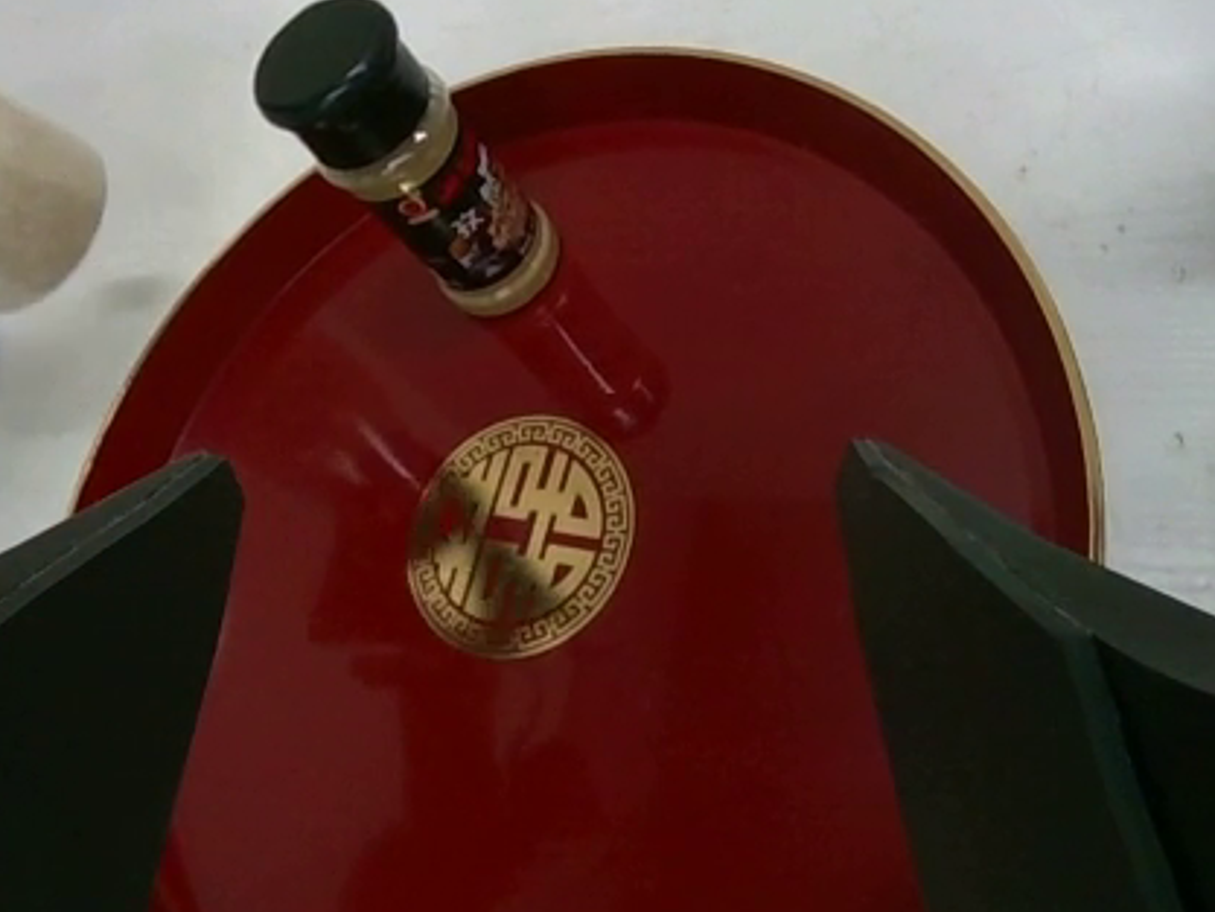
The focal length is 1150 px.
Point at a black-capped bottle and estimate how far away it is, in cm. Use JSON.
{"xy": [383, 126], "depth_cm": 28.7}
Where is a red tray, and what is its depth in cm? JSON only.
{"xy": [540, 753], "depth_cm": 28.8}
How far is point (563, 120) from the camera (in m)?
0.381
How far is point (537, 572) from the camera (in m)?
0.312
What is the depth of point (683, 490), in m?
0.306
